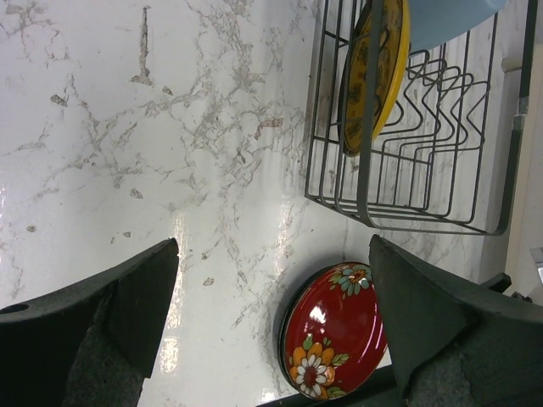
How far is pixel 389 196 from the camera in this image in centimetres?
44.1

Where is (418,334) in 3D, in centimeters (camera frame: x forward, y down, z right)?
(9.8, 3.8, 4.2)

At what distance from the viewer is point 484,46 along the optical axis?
1.788 feet

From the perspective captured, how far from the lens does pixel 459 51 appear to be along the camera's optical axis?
1.660ft

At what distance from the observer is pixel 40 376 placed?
2.55 inches

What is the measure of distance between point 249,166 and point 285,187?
0.048 meters

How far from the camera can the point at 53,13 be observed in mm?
232

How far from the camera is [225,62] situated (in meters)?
0.303

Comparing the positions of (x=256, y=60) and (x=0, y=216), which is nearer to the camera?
(x=0, y=216)

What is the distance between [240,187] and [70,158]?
14.2 cm

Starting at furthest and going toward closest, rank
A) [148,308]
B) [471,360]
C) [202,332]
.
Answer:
[202,332], [148,308], [471,360]

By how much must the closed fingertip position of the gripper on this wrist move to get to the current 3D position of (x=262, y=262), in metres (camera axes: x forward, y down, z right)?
(0.193, 0.040, -0.012)

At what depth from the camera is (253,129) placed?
32.4 centimetres

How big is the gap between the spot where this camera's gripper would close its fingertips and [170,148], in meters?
0.174

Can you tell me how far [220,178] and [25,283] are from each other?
0.168 meters

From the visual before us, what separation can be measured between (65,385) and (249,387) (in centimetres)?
31.2

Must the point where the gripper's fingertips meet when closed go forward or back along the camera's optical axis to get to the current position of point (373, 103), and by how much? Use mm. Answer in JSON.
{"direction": "forward", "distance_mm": 97}

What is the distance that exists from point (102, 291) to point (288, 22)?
1.084ft

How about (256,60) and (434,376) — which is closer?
(434,376)

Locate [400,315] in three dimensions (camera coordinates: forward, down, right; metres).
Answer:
(0.112, 0.038, 0.042)

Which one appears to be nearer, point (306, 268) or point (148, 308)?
point (148, 308)

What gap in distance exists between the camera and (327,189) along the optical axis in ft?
1.250

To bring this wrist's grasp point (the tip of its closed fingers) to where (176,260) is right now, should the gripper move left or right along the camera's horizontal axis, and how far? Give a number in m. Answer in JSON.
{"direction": "left", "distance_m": 0.043}

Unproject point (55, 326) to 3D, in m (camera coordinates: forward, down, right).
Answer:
(0.067, 0.025, -0.045)

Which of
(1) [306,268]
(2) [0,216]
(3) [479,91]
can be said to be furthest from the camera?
(3) [479,91]

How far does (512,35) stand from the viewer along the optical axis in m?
0.592

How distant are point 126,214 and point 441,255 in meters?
0.463
